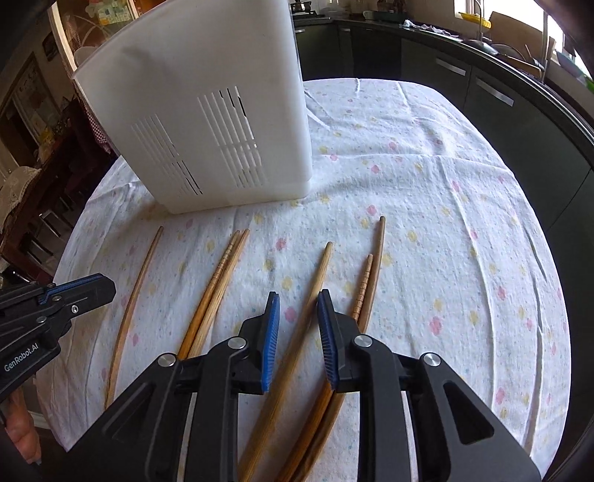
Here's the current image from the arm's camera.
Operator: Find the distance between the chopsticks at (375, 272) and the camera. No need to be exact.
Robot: 13 centimetres
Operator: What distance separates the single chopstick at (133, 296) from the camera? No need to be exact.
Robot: 15 centimetres
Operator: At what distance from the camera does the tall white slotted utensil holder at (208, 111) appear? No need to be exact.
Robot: 10 centimetres
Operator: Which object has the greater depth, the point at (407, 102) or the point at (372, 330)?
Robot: the point at (407, 102)
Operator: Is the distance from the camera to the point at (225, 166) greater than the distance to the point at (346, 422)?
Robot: yes
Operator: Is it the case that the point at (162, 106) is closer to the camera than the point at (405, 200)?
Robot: yes
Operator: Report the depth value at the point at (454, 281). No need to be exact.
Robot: 12 centimetres
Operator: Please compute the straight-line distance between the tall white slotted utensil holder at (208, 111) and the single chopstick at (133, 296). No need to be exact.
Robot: 15 centimetres
